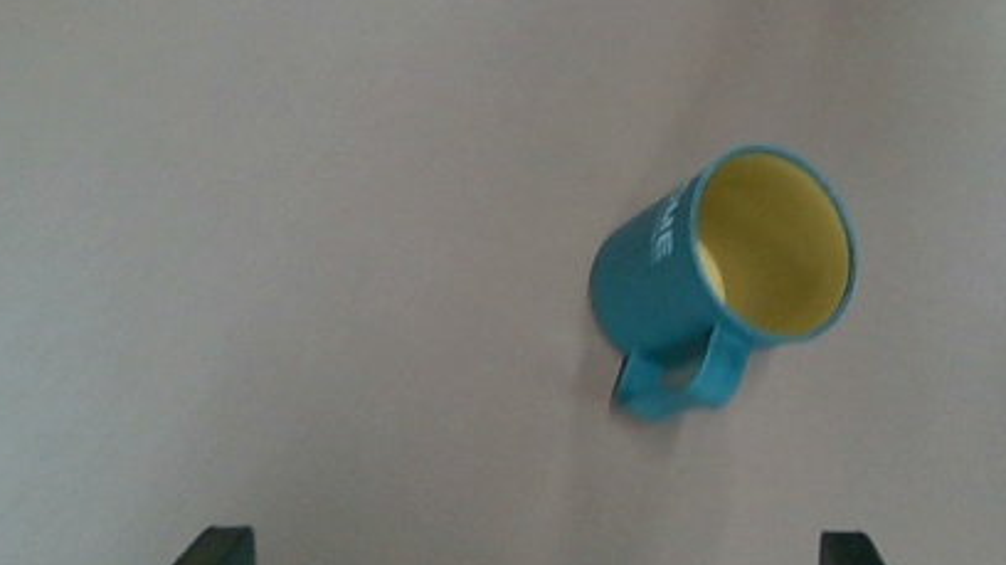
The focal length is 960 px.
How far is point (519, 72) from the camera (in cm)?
46.7
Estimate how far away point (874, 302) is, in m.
0.523
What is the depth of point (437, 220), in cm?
42.3
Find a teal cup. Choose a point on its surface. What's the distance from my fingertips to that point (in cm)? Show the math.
Where the fingertips would meet: pixel (539, 549), depth ≈ 16.4 cm
Teal cup: pixel (736, 265), depth ≈ 44.9 cm
Ahead = object depth - fingertip depth = 44.9 - 16.4 = 28.5 cm
Right of the fingertips ≈ 7.4 cm
Down from the fingertips ≈ -2.6 cm
Total distance = √(ahead² + right² + down²) = √(28.5² + 7.4² + (-2.6)²) = 29.6 cm
